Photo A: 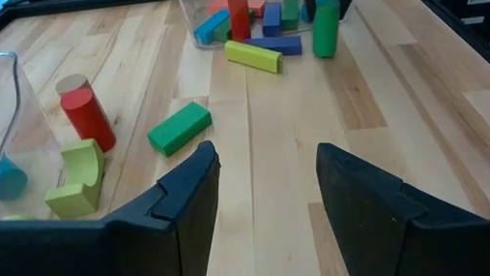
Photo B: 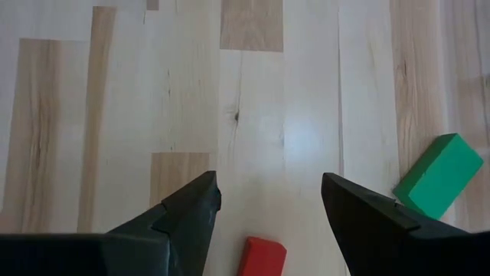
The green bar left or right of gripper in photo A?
Right

